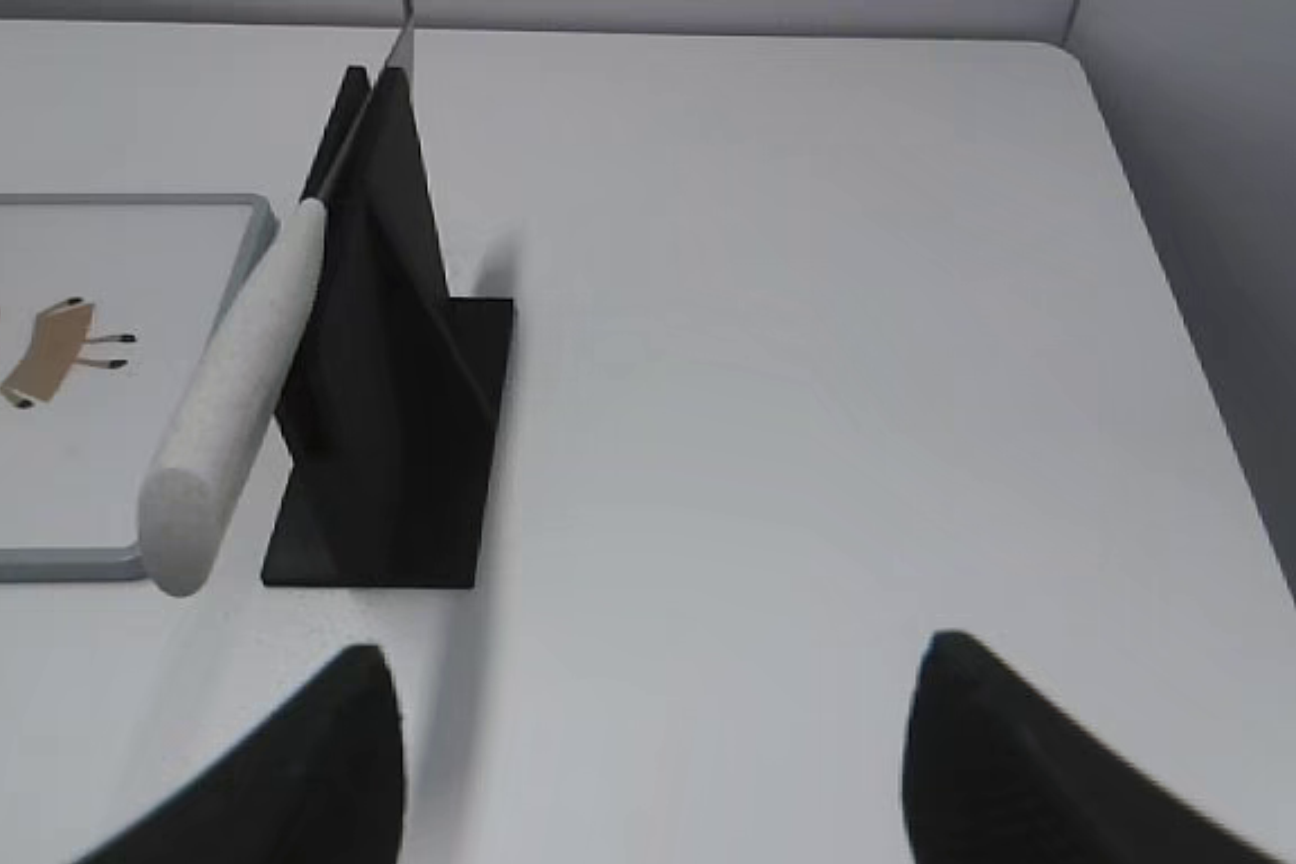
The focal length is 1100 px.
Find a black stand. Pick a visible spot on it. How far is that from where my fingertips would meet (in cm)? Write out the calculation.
Where the fingertips would meet: at (659, 730), depth ≈ 12.1 cm
Black stand: at (388, 410), depth ≈ 39.6 cm
Ahead = object depth - fingertip depth = 39.6 - 12.1 = 27.5 cm
Right of the fingertips ≈ -10.0 cm
Down from the fingertips ≈ -5.7 cm
Total distance = √(ahead² + right² + down²) = √(27.5² + (-10.0)² + (-5.7)²) = 29.8 cm
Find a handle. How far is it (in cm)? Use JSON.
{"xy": [194, 484], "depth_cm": 25.1}
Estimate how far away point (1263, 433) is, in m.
0.60
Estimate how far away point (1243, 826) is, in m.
0.36
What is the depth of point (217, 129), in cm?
57.9
